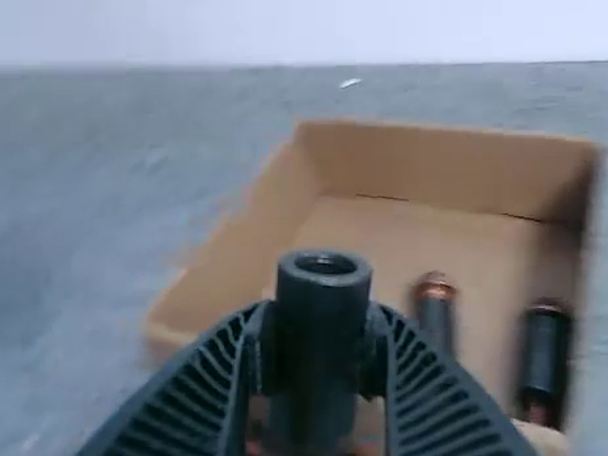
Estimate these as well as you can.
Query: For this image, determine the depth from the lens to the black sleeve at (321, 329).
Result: Looks like 11.7 centimeters.
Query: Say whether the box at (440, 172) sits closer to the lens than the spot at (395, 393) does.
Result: no
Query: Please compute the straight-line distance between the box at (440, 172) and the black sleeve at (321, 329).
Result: Looks like 20.1 centimeters.
